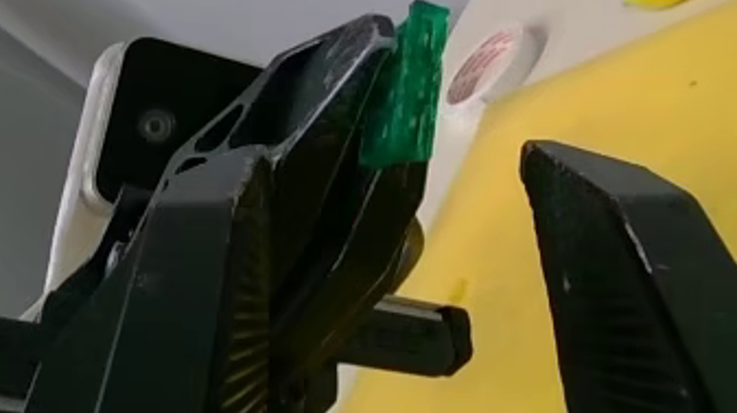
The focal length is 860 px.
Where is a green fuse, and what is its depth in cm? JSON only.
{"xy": [401, 119], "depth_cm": 10.0}
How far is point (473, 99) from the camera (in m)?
0.669
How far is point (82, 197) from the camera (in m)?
0.188
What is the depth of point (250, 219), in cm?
7.8
